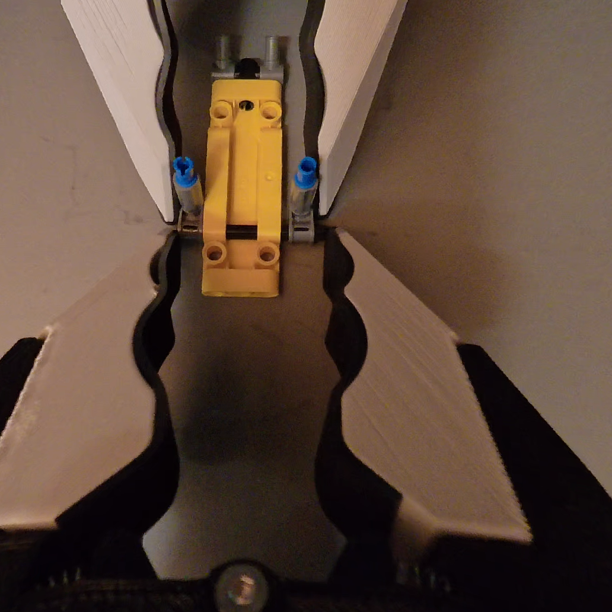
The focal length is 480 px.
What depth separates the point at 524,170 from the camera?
0.17 m

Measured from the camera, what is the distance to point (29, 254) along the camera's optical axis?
0.14 meters

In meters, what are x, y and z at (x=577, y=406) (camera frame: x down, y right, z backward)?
(0.029, 0.078, -0.153)

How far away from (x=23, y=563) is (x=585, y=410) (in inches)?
5.94

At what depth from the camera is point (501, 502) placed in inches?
2.77

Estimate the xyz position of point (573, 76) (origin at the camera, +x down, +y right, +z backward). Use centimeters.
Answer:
(-8.0, 9.0, -17.5)

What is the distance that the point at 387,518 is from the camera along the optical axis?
69mm

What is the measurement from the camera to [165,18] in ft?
0.36

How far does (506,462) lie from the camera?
76mm

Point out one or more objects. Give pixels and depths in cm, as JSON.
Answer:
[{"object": "blue pin", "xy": [183, 174], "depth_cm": 12.3}, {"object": "small yellow brick assembly", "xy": [243, 189], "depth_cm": 15.1}]

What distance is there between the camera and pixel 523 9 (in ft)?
0.58

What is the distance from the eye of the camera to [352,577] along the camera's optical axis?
59 mm
